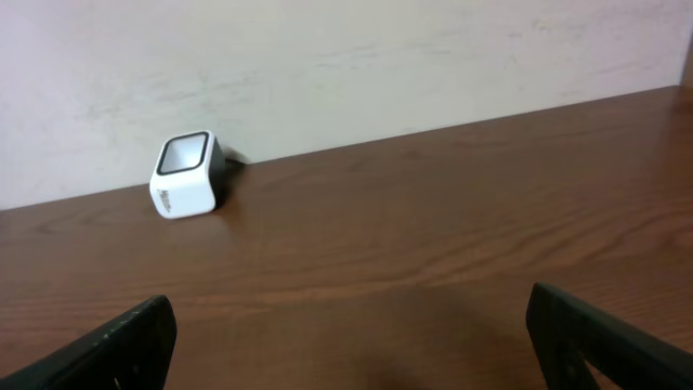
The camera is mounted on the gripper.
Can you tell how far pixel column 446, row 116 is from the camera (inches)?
Approximately 23in.
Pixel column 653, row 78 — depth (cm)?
Approximately 56cm.
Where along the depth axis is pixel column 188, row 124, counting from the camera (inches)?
Approximately 23in.
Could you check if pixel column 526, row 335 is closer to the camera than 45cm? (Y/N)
Y.
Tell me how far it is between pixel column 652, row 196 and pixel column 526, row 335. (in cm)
Approximately 23cm.
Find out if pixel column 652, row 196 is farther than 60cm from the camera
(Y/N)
N.
